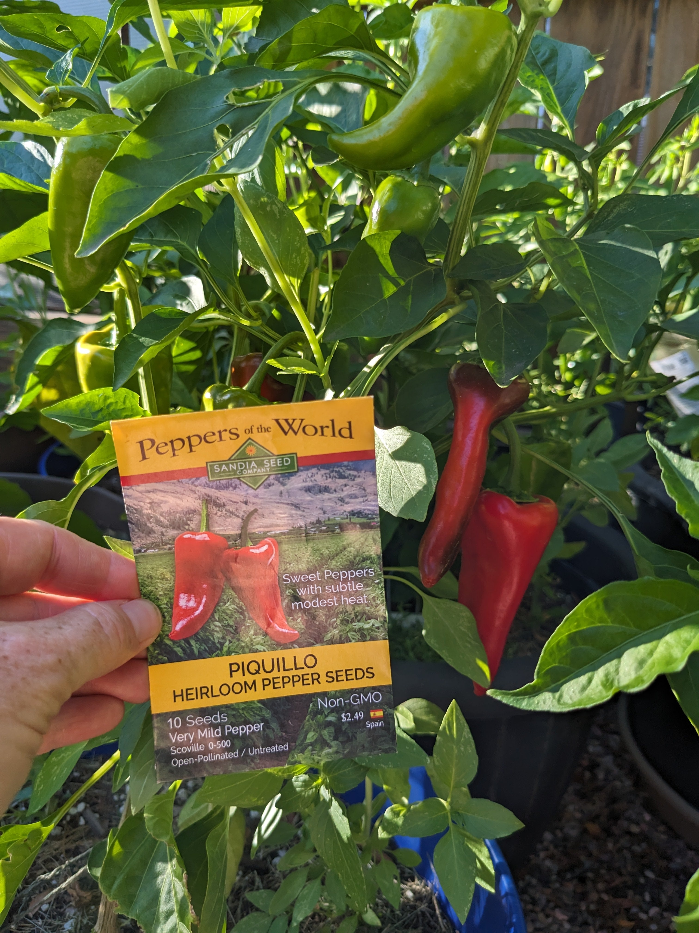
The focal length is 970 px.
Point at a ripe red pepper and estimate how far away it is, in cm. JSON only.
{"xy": [464, 462], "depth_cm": 44.5}
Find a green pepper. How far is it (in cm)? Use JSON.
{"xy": [436, 88], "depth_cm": 30.7}
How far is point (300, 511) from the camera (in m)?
0.35
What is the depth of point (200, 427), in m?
0.34
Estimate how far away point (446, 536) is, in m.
0.45
